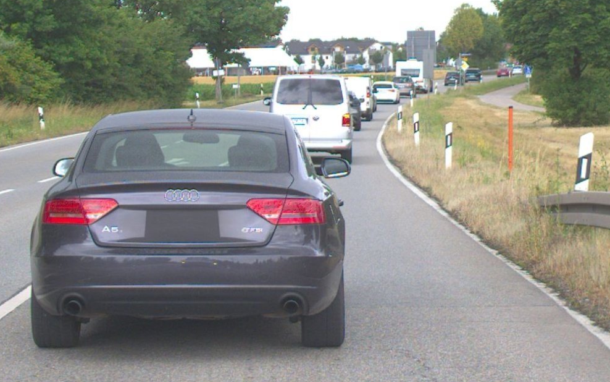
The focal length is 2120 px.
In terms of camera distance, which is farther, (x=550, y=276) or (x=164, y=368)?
(x=550, y=276)

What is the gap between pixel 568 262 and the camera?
17861mm

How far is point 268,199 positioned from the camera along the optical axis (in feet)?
36.9

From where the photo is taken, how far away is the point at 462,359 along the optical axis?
12093 mm

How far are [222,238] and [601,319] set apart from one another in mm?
3823

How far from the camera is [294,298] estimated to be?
11.2 m

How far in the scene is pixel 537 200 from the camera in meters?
24.4

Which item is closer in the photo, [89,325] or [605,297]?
[89,325]

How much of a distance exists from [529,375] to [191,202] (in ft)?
6.70

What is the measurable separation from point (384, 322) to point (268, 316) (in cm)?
301

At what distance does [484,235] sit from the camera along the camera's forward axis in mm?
22837

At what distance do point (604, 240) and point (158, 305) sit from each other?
305 inches

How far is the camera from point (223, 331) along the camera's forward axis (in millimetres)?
11529

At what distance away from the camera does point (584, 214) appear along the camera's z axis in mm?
20726

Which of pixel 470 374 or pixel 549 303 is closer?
pixel 470 374

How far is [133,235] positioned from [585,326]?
3.74 metres

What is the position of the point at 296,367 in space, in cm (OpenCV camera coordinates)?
(-5, 96, 1166)

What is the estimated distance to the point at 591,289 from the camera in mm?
15410

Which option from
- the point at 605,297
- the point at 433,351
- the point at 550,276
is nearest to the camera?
the point at 433,351

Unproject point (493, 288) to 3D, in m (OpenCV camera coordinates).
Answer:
(1.46, 0.75, 16.45)

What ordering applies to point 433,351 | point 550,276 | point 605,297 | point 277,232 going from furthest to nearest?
1. point 550,276
2. point 605,297
3. point 433,351
4. point 277,232

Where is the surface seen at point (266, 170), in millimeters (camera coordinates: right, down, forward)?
(-214, -111, 11706)

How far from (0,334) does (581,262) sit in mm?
5989
